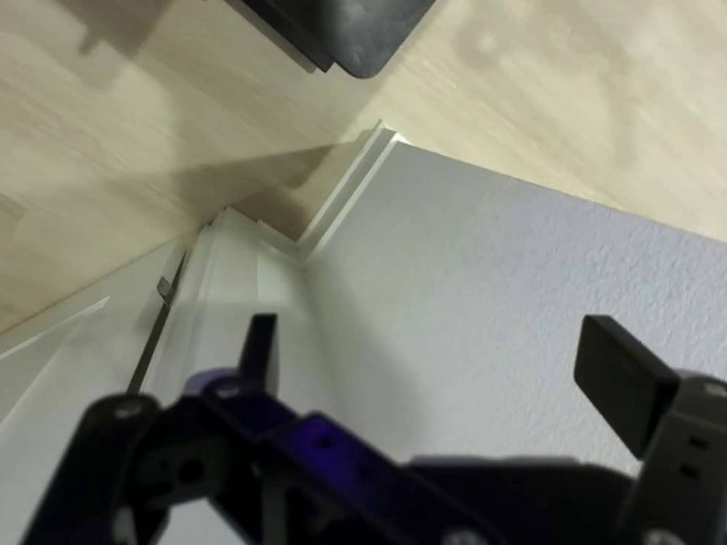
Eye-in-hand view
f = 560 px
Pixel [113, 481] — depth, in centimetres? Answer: Roughly 8.5 cm
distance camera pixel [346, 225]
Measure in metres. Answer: Roughly 1.207 m
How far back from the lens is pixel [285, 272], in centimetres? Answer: Roughly 112.6 cm
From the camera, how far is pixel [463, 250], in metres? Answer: Roughly 0.705 m
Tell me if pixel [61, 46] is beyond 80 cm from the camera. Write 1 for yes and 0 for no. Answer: 1
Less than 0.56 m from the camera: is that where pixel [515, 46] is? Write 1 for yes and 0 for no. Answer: 0
